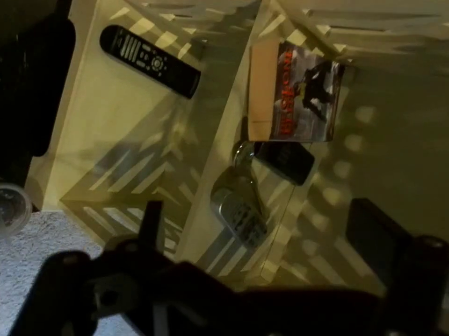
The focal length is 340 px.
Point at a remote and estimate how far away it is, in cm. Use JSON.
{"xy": [148, 61], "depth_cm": 62.2}
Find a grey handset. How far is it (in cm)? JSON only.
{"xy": [239, 216], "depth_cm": 43.7}
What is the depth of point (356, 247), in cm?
15.4
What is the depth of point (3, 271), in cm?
112.1
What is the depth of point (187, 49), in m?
0.703
